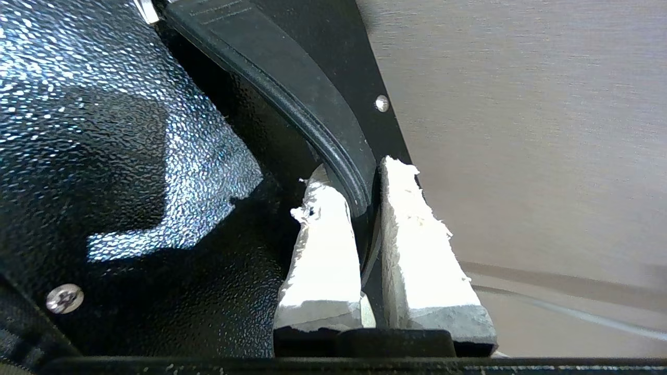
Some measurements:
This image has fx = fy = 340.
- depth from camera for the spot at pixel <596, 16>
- Depth: 15.5 cm.
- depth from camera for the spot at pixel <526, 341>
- Depth: 44.5 cm.
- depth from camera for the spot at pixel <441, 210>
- Depth: 32.9 cm.
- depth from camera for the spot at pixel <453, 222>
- Depth: 33.2 cm.
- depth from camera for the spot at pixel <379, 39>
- Depth: 22.4 cm.
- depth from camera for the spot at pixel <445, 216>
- Depth: 33.2 cm.
